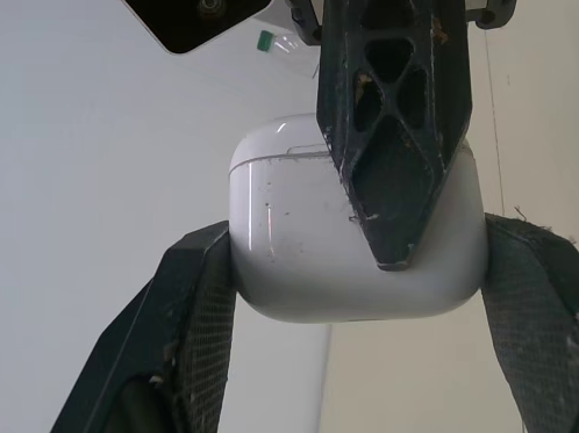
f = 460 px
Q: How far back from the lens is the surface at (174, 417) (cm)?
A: 6.3 centimetres
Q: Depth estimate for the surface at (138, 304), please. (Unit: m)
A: 0.069 metres
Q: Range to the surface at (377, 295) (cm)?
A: 8.3 centimetres
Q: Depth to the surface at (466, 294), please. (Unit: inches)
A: 3.3 inches
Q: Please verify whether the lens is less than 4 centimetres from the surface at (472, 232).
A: Nope
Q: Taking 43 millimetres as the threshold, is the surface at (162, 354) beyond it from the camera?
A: Yep
